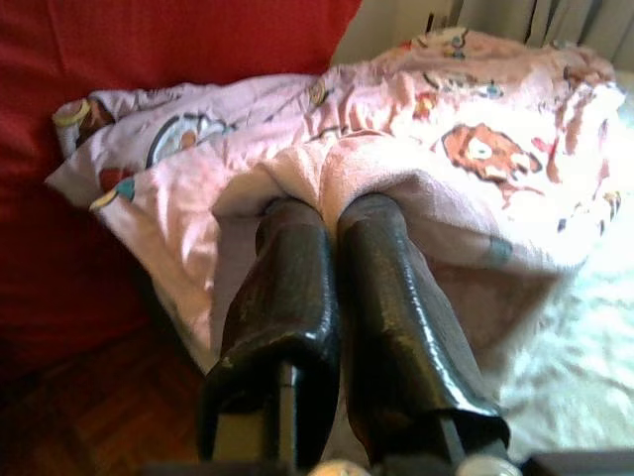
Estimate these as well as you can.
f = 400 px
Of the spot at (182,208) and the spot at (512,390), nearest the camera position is the spot at (512,390).
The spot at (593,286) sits 22.7 inches from the camera.
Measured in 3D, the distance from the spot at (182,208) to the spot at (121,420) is 19.7 inches.
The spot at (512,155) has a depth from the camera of 32.7 inches.
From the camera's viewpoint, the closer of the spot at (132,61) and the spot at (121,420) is the spot at (132,61).
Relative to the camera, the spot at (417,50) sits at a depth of 48.9 inches.
